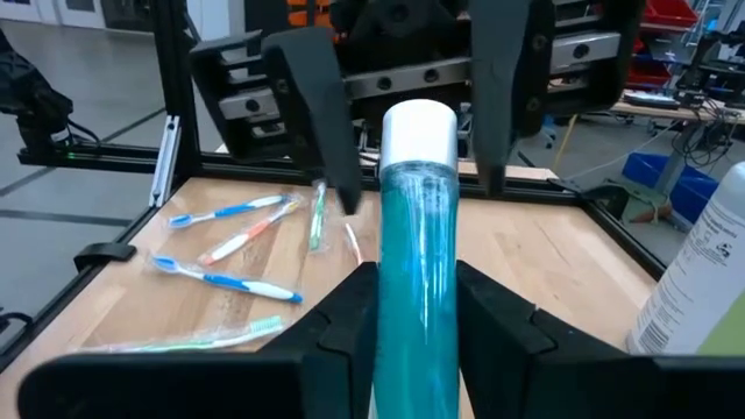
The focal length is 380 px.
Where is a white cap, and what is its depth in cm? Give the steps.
Position in the image: (420, 121)
Edge pixels: (383, 135), (456, 135)
Size in the image = 456 - 383 = 73 px
True size ~ 2.2 cm
Depth = focal length * true size / size in the image = 380 * 2.2 / 73 = 11.5 cm
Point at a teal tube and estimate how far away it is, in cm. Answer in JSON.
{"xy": [417, 388], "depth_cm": 7.9}
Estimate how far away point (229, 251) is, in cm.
48.3
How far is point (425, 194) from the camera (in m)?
0.097
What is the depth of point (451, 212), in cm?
9.8
